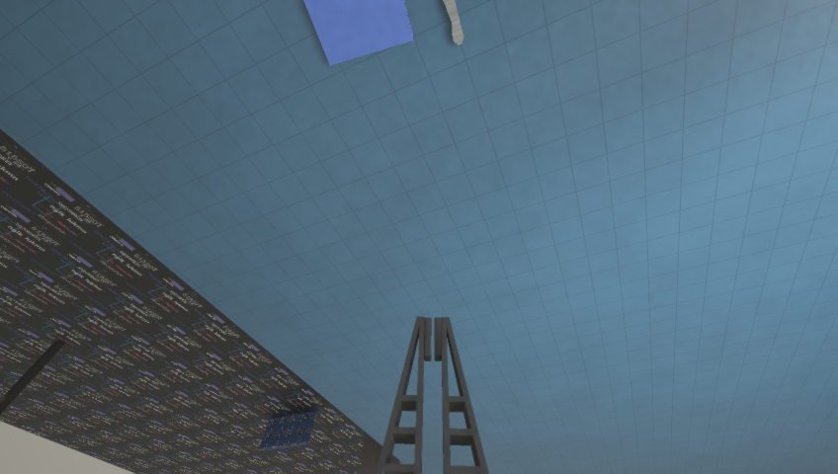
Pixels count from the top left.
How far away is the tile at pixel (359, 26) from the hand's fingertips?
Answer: 0.190 metres
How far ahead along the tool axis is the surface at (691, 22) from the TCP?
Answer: 0.178 metres
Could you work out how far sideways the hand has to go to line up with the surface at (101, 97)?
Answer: 0.238 metres left
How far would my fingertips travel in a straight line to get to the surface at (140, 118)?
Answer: 0.279 metres
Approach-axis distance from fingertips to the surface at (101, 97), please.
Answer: 0.175 metres
